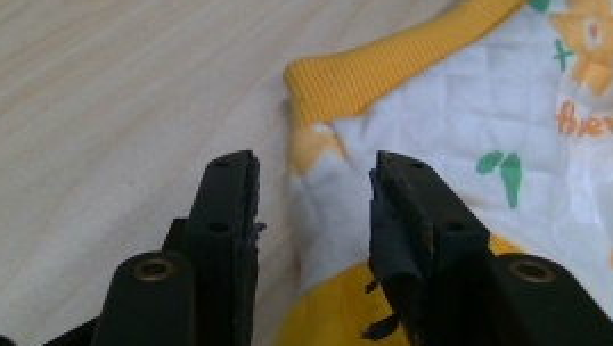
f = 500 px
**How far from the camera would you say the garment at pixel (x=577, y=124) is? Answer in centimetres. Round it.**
About 14 centimetres

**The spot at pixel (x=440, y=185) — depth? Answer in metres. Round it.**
About 0.09 metres

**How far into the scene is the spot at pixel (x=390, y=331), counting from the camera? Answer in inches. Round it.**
About 4 inches

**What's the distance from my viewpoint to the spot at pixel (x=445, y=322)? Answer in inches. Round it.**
About 3 inches

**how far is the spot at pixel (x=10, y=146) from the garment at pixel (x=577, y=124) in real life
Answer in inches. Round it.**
About 6 inches

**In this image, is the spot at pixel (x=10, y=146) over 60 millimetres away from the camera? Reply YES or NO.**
YES

